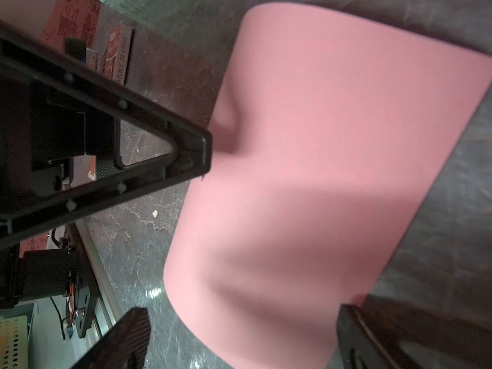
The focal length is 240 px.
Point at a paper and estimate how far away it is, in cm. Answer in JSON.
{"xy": [349, 100], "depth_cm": 9.6}
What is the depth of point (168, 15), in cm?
24.6
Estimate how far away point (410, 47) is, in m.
0.088
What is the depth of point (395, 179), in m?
0.089
